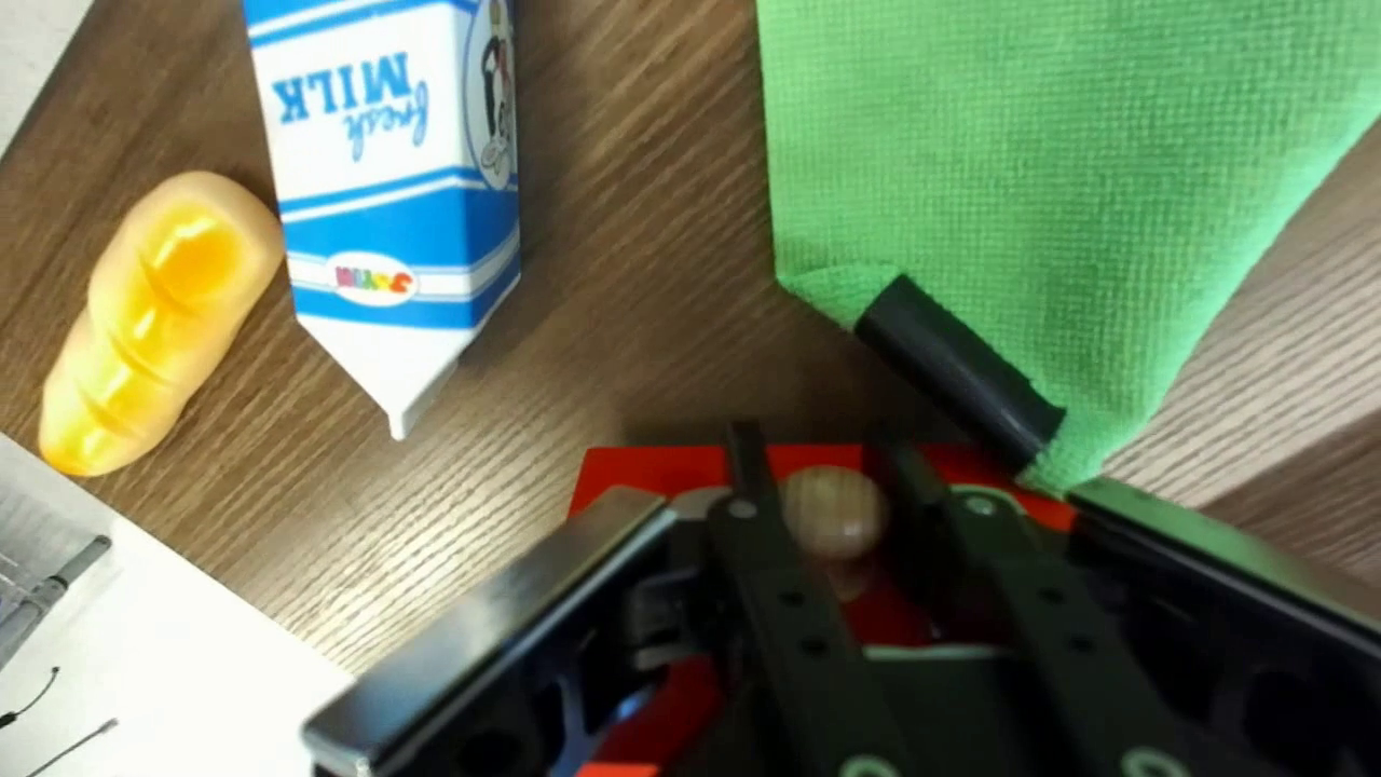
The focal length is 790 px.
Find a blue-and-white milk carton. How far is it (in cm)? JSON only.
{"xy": [381, 71], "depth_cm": 14.3}
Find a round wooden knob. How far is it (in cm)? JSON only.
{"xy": [832, 498], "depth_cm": 14.6}
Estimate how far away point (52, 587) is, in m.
1.104
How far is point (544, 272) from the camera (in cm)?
20.1
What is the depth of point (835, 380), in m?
0.209
